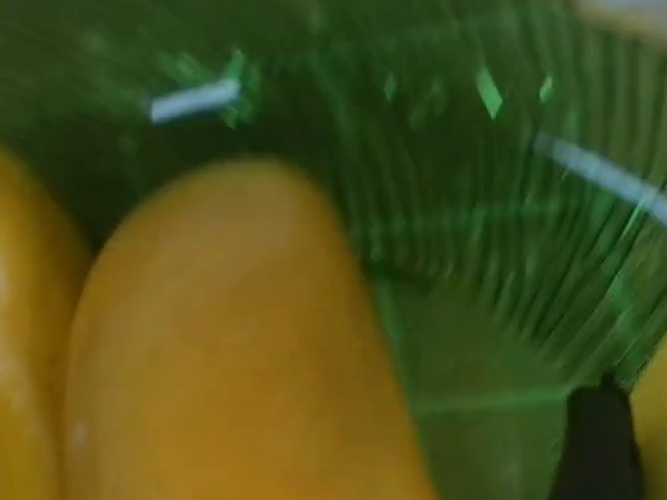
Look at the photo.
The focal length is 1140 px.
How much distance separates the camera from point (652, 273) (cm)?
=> approx. 20.8 cm
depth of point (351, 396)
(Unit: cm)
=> approx. 19.2 cm
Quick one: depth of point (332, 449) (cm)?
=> approx. 18.7 cm
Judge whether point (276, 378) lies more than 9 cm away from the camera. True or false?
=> true
